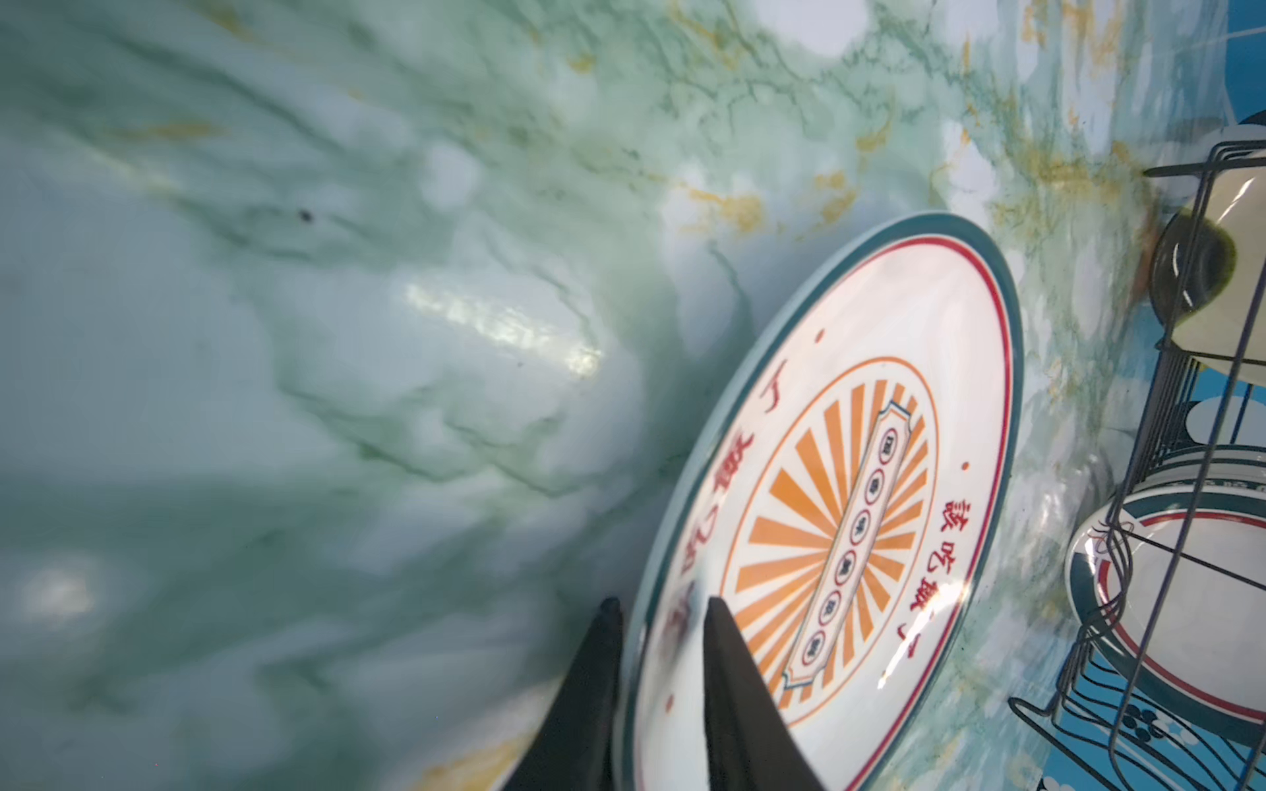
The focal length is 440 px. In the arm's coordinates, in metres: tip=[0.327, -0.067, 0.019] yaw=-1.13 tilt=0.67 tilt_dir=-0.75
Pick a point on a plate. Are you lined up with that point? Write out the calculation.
Plate: at (833, 515)
Where the gripper would land if it went straight down: (654, 621)
Error right in the image ≈ 0.066 m
Error up in the image ≈ 0.001 m
Image right, in the arm's axes = (cos(yaw), sin(yaw)) = (cos(-1.13), sin(-1.13)) = (0.427, -0.904)
Image up, in the arm's axes = (-sin(yaw), cos(yaw)) = (0.904, 0.427)
Move = error right × image right + error up × image up = 0.066 × (0.427, -0.904) + 0.001 × (0.904, 0.427) = (0.029, -0.059) m
New position = tip + move = (0.327, -0.067) + (0.029, -0.059) = (0.356, -0.126) m
Length of the move = √(0.029² + (-0.059)²) = 0.066 m
Lined up (within 0.02 m)? 0.066 ≥ 0.02, so no
